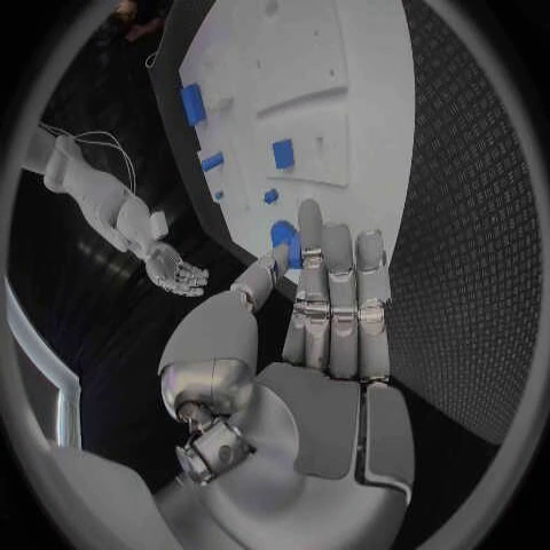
depth at pixel (174, 241) - 42.0 inches
depth reading for pixel (213, 217) - 19.0 inches
pixel (274, 175) depth - 7.0 inches
distance camera to pixel (188, 251) - 44.6 inches
